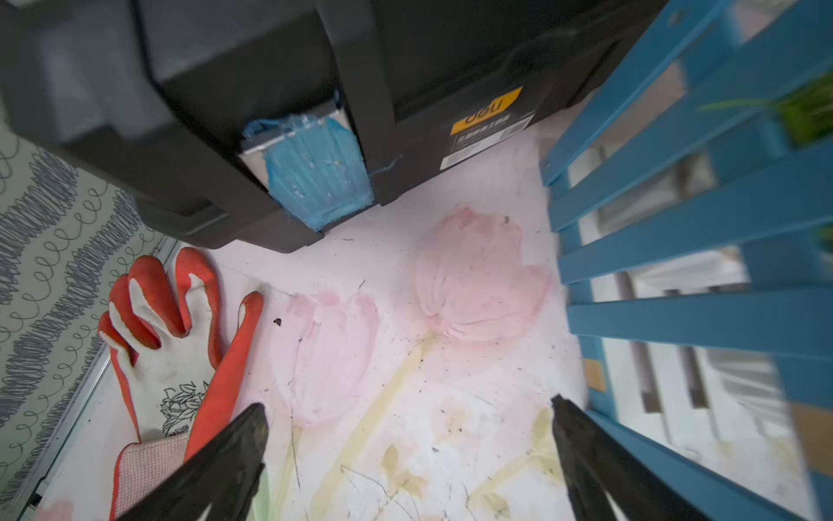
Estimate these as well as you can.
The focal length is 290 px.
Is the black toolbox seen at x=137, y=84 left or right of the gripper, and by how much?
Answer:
left: 79 mm
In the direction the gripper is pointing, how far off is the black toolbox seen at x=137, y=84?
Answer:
33 mm
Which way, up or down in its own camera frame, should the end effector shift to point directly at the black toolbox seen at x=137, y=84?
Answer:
up
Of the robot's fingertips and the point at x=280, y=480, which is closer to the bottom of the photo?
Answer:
the point at x=280, y=480
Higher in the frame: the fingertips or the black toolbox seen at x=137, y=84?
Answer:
the black toolbox seen at x=137, y=84
